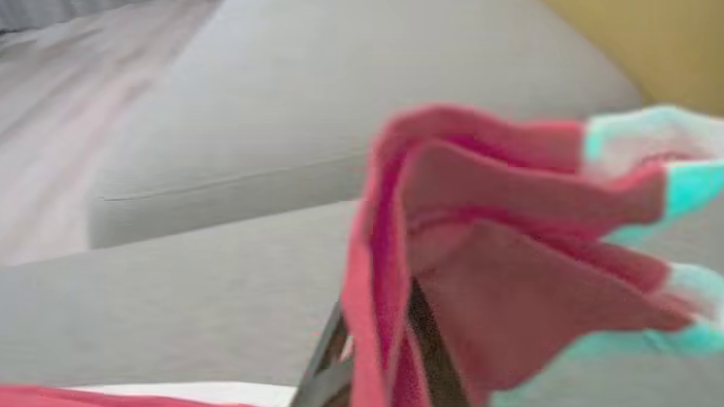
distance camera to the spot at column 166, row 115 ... 56.0 cm
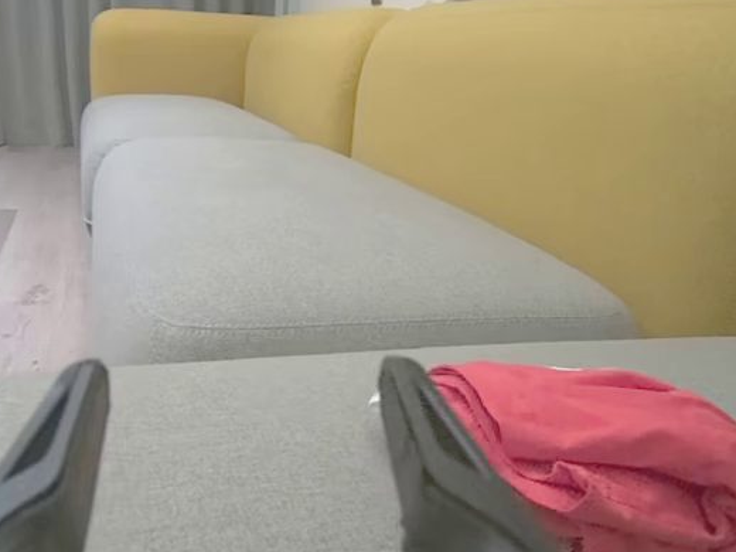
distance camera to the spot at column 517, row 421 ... 27.5 cm
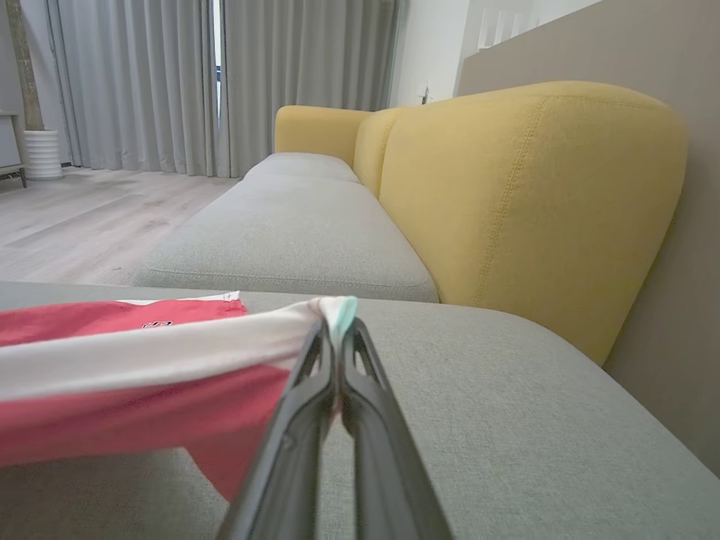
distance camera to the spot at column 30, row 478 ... 18.7 cm
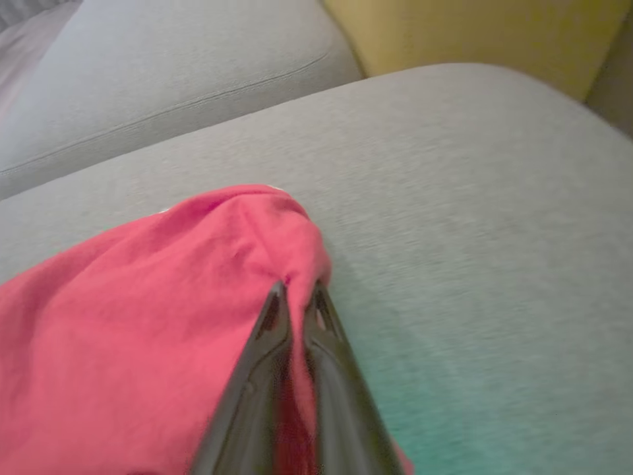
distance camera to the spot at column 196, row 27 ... 47.9 cm
